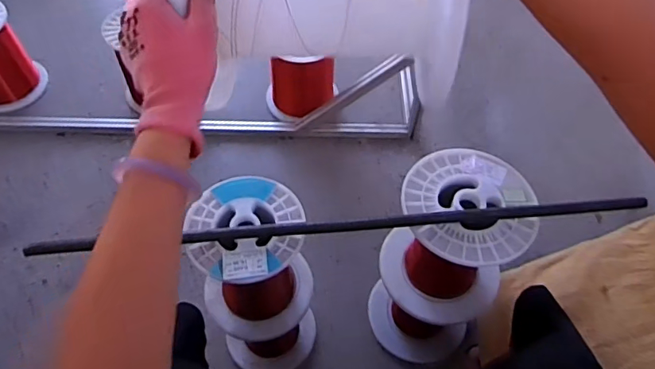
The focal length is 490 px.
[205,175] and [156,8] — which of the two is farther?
[205,175]

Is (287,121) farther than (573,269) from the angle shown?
Yes

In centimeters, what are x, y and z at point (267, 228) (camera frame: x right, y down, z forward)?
(-8.5, 6.2, 69.1)

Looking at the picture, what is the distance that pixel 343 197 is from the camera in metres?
1.248

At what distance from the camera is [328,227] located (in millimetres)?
696

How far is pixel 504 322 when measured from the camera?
2.854 ft

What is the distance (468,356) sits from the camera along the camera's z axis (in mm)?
967

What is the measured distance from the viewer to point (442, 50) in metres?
1.357

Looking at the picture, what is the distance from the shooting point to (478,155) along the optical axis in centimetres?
77.5

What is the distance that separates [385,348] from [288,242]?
1.545ft

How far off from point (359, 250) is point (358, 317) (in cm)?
14.7

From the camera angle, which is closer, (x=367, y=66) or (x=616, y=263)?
(x=616, y=263)

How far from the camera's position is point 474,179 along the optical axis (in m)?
0.749

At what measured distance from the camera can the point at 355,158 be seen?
132.3 cm

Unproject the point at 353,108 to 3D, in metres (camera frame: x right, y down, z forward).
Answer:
(0.071, -0.208, 1.336)

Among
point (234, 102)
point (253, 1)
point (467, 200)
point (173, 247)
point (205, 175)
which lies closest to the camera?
point (173, 247)

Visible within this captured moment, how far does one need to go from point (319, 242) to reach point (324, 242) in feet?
0.037

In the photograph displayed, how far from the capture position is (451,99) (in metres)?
1.390

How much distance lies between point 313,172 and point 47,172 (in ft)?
2.264

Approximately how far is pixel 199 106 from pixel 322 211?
85.2 cm

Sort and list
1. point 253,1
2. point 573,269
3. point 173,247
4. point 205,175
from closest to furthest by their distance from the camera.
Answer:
point 173,247
point 253,1
point 573,269
point 205,175

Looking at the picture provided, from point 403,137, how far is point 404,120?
0.046 m

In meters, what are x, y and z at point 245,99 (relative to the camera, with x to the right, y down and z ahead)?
(-0.231, -0.237, 1.369)
